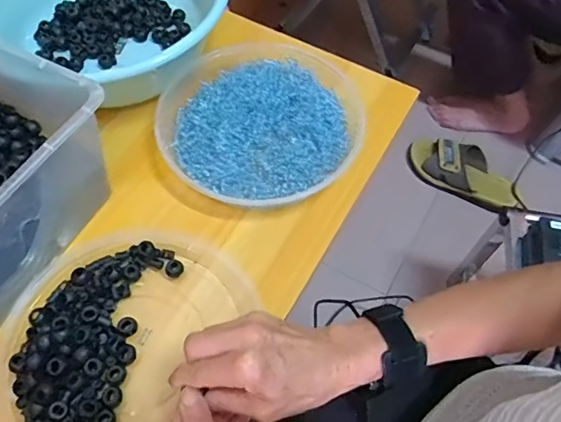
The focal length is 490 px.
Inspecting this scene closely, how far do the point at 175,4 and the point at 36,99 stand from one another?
25.4 centimetres

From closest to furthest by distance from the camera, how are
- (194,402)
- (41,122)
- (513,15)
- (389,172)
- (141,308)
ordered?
(194,402) < (141,308) < (41,122) < (513,15) < (389,172)

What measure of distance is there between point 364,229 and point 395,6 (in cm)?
57.3

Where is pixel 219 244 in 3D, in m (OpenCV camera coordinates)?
(-0.065, 0.036, 0.522)

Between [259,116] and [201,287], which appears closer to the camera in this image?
[201,287]

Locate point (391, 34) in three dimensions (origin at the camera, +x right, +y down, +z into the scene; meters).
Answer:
(0.285, -0.453, 1.268)

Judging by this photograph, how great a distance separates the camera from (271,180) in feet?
1.758

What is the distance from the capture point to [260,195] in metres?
0.529

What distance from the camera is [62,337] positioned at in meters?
0.423

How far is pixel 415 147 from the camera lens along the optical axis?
1.125 meters

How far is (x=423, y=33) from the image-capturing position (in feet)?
4.093

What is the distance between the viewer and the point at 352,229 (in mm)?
1076

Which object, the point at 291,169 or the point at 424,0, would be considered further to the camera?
the point at 424,0

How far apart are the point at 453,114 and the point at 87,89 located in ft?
3.175

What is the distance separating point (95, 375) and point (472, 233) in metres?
0.851

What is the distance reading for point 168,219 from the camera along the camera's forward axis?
0.523 meters

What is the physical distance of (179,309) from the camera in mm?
476

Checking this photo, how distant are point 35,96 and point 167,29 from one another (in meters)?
0.218

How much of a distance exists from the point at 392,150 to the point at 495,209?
10.31 inches

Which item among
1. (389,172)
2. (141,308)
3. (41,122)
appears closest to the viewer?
(141,308)

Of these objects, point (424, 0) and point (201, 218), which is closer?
point (201, 218)

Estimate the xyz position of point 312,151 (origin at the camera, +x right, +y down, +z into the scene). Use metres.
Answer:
(0.035, -0.065, 0.548)

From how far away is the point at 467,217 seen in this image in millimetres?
1077
